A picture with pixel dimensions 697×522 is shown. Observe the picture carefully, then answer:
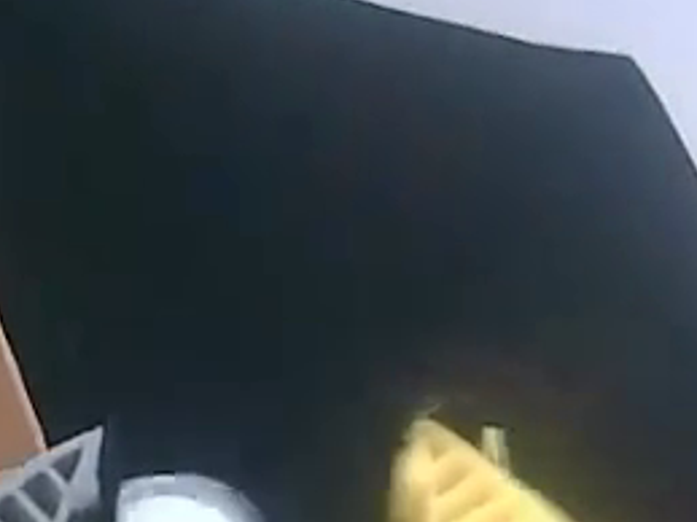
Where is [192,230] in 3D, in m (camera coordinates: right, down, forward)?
(-0.057, -0.011, 0.444)

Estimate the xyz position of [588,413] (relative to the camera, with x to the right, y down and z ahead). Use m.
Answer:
(0.099, 0.063, 0.517)

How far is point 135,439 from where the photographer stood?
362 millimetres

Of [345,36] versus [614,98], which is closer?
[345,36]

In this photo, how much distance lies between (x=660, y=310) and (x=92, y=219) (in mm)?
316

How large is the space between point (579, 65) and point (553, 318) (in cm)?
28.0

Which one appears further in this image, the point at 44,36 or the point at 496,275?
the point at 496,275

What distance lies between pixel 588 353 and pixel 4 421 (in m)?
0.33

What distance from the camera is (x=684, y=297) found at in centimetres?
64.5

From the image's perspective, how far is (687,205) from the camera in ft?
2.39

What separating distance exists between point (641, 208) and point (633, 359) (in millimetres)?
143

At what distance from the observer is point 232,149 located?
19.42 inches

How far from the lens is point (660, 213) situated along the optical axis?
0.70 metres

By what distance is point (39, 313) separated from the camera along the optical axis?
14.65 inches

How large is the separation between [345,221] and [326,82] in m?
0.10

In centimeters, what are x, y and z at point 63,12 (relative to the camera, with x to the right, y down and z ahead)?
(-11.5, -10.1, 48.8)

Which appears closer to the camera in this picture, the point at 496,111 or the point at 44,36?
the point at 44,36

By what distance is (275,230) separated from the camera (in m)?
0.47

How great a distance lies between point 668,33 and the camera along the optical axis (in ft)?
2.57

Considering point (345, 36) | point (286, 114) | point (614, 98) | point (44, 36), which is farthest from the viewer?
point (614, 98)

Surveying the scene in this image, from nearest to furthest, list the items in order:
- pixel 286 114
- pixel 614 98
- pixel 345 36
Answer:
pixel 286 114, pixel 345 36, pixel 614 98

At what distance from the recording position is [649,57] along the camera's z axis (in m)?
0.79

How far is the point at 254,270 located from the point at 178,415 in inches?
3.36
